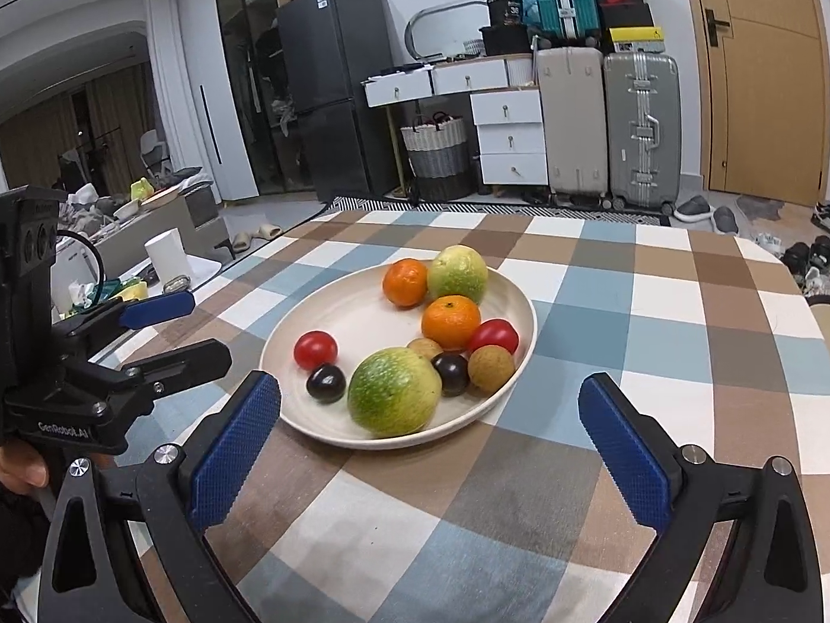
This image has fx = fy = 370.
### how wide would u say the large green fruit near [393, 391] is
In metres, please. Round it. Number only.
0.05

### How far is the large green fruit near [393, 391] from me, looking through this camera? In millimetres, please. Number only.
173

